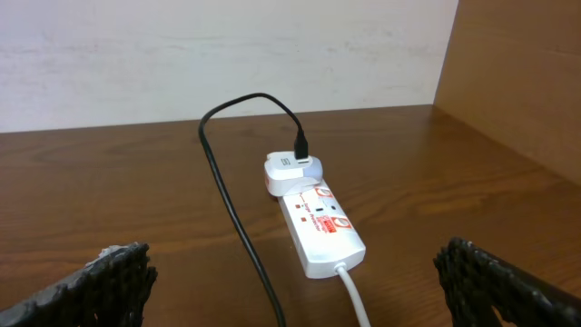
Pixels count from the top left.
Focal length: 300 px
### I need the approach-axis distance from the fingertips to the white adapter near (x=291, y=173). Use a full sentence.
In the gripper's forward direction, the gap from the tips to the white adapter near (x=291, y=173) measures 0.240 m.

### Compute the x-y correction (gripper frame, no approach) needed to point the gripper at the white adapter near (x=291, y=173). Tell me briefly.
You'd move 0.003 m to the right and 0.086 m down.

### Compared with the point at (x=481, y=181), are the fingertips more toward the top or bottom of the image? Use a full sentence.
The fingertips are closer to the bottom edge than the point at (x=481, y=181).

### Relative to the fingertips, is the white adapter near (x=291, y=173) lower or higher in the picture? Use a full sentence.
In the picture, the white adapter near (x=291, y=173) appears higher than the fingertips.

